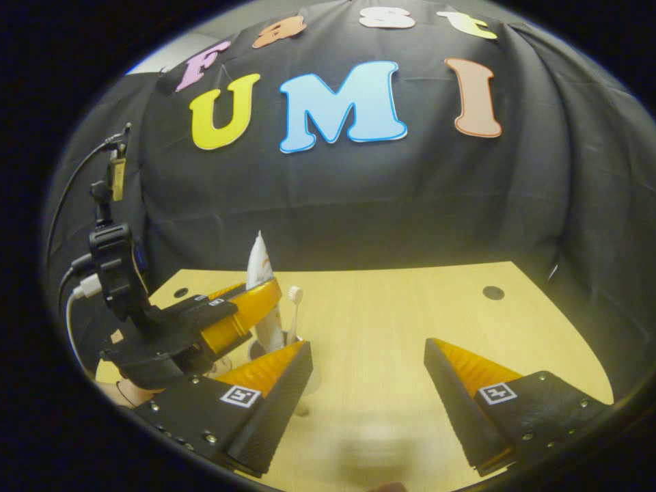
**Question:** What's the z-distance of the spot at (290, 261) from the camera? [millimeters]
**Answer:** 701 millimeters

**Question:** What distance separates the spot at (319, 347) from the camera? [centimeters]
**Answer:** 34.5 centimeters

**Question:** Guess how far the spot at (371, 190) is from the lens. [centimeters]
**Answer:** 56.0 centimeters

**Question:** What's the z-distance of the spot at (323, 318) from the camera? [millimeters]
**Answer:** 418 millimeters

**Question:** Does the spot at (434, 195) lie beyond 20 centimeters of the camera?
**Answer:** yes

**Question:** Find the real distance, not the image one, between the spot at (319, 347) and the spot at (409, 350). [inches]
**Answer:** 6.1 inches

